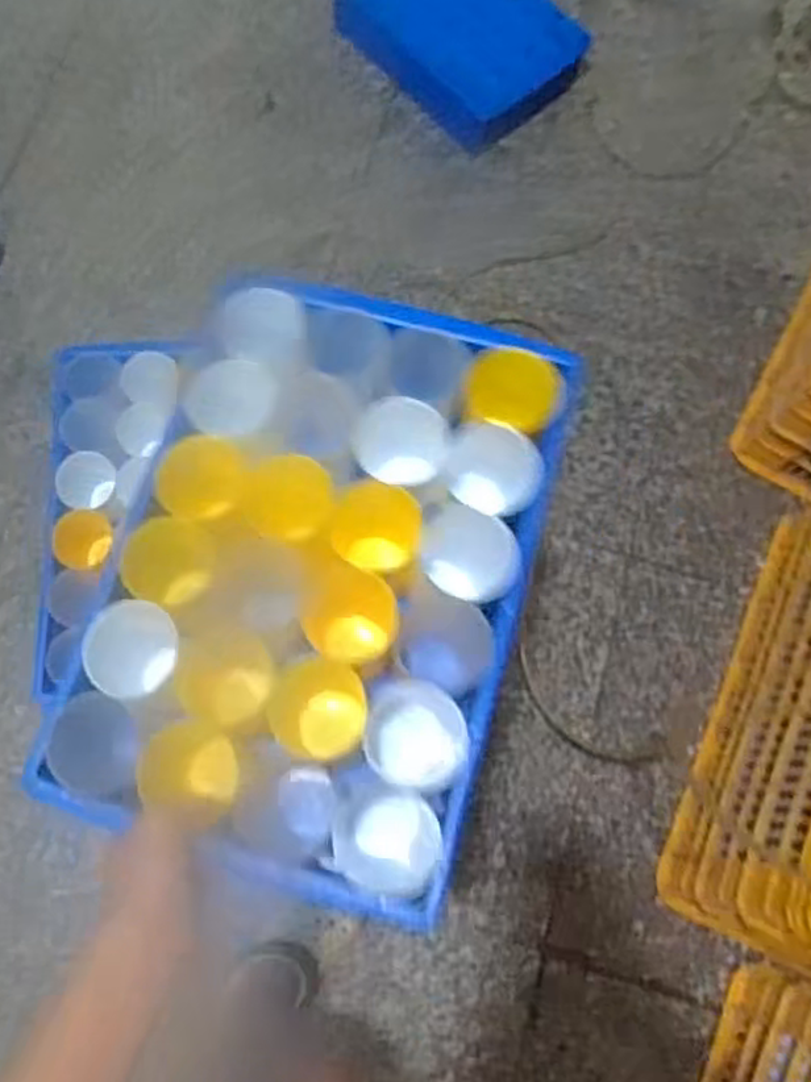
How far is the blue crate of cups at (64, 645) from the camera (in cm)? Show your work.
Edge pixels: (399, 300), (253, 877)
Real size ≈ 42.0 cm
Size in the image = √((399 - 253)² + (877 - 300)²) = 595 px
Focal length ≈ 880 px
Distance = focal length · real size / size in the image = 880 · 42.0 / 595 = 62.1 cm
